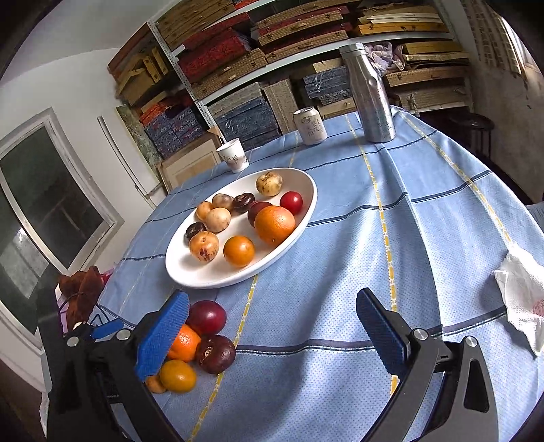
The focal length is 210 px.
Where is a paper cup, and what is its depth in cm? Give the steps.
Position in the image: (235, 156)
Opposite edges: (224, 162), (244, 151)
Apparent size = √((244 - 224)² + (162 - 151)²) = 23 px
Actual size ≈ 6.2 cm
Distance = focal length × actual size / apparent size = 210 × 6.2 / 23 = 56.6 cm
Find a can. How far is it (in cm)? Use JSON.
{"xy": [310, 125], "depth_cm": 44.2}
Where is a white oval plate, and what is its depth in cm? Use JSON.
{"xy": [190, 275], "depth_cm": 27.1}
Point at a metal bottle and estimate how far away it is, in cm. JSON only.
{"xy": [368, 91], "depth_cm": 29.7}
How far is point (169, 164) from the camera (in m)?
1.460
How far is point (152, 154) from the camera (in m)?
1.511
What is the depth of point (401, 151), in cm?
30.2
